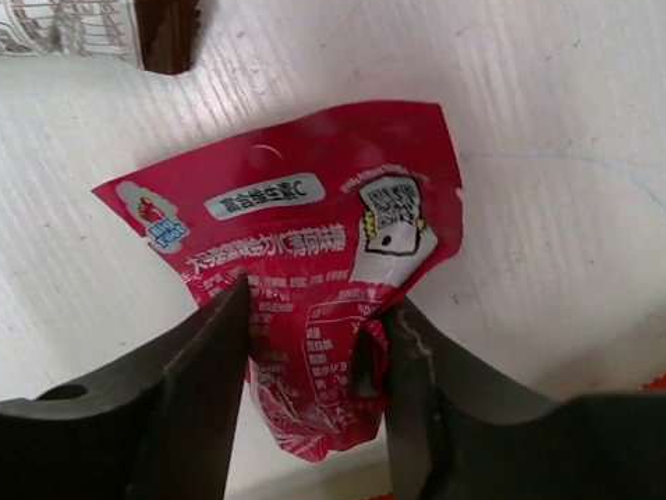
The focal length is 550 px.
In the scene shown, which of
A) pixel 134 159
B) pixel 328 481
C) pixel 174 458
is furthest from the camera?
pixel 328 481

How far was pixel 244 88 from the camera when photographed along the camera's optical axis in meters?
0.14

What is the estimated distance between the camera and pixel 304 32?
0.420 feet

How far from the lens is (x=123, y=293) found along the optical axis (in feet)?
0.53

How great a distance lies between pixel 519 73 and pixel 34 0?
0.11 metres

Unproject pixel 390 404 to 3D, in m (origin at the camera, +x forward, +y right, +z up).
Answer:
(0.113, 0.012, -0.032)

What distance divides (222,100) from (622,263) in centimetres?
11.2

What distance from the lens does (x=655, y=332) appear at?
0.487 feet

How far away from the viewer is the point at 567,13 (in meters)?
0.12

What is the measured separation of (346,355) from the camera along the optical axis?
0.13 m

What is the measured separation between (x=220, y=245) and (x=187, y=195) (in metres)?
0.01

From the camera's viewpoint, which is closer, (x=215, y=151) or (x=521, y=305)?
(x=215, y=151)

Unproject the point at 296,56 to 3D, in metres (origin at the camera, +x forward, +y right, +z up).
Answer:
(0.130, -0.009, 0.047)

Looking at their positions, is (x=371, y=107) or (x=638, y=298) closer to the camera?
(x=371, y=107)

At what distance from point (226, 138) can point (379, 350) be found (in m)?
0.07

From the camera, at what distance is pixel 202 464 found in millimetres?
92

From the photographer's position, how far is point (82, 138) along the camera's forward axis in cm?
14.4

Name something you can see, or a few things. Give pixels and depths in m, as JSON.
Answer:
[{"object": "pink candy packet", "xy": [296, 206], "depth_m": 0.127}]
